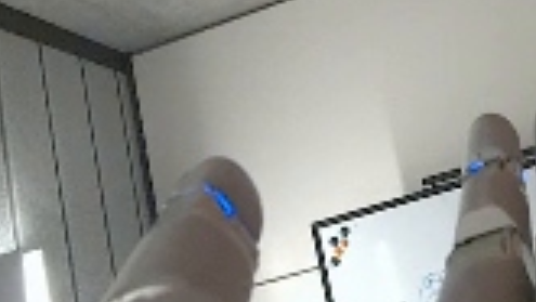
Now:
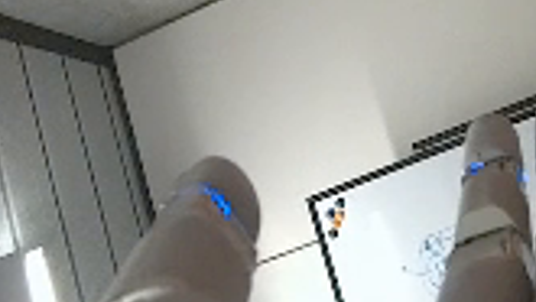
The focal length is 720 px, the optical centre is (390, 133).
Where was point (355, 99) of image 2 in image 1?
[368, 127]
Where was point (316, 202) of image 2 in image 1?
[321, 229]
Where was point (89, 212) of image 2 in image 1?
[93, 217]
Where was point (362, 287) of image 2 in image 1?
out of view
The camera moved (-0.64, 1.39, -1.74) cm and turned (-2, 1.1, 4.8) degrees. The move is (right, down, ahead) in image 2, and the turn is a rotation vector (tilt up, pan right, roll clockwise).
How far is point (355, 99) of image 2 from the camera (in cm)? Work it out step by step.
Match in image 1: (368, 127)
Lens distortion: small
Corrected for the turn = (368, 127) rotated by (2, -1.1, -4.8) degrees = (353, 104)
Parallax in y = 104 - 99 = 5 px, too small to triangulate
Depth ≈ 244.5 cm
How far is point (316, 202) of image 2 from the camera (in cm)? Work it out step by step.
Match in image 1: (321, 229)
Lens distortion: small, but non-square pixels can throw off triangulation
Depth ≈ 211.4 cm
